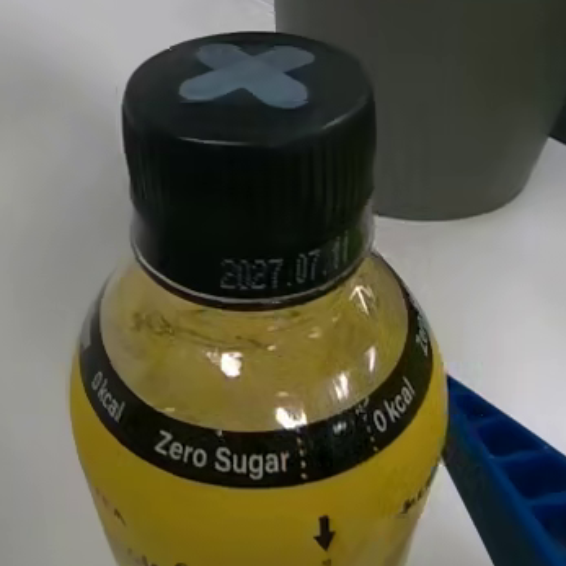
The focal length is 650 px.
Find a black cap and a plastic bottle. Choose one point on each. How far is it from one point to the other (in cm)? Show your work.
Black cap: pixel (237, 163), depth ~ 6.8 cm
Plastic bottle: pixel (261, 436), depth ~ 8.3 cm
Offset across the image ~ 3.5 cm
Depth offset = 8.3 - 6.8 = 1.5 cm
Straight-line distance = sqrt(offset across the image**2 + depth offset**2) = sqrt(3.5**2 + 1.5**2) = 3.8 cm
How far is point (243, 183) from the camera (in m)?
0.07
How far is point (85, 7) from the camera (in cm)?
66.4
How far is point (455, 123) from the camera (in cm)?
32.0
